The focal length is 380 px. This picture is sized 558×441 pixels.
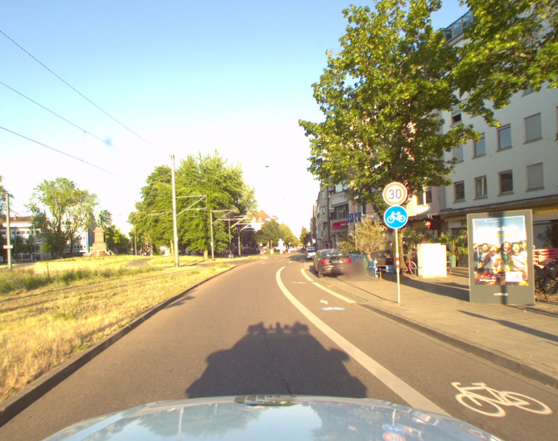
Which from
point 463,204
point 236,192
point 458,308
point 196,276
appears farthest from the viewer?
point 236,192

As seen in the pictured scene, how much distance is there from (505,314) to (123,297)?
1057 cm

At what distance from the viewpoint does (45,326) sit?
698 cm

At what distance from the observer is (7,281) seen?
1582 centimetres

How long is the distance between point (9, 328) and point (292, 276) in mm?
16041

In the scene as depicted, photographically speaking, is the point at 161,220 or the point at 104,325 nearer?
the point at 104,325

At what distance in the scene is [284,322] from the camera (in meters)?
7.92

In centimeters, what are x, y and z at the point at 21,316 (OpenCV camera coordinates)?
(-597, 218, 841)

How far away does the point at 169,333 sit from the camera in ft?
22.6

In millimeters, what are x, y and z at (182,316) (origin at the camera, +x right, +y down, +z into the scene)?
(-2293, 2237, 8798)

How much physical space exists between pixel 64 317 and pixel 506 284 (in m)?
10.5

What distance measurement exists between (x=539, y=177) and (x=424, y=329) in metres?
21.9

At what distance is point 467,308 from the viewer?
897 centimetres

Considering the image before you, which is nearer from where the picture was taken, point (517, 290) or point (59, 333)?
point (59, 333)

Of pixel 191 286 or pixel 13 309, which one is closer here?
pixel 13 309

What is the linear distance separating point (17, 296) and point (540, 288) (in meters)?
16.9

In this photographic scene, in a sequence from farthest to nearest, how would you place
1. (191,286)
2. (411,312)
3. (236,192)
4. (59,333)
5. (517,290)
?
(236,192) > (191,286) > (517,290) > (411,312) > (59,333)

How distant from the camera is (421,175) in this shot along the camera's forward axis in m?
20.2

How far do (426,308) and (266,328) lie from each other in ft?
12.7

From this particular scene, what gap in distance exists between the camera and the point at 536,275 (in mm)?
10057

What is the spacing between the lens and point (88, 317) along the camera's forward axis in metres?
7.80

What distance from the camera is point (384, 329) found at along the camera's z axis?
7222 mm

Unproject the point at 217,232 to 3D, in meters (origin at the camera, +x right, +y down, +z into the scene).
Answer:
(-9.14, 1.89, 55.88)
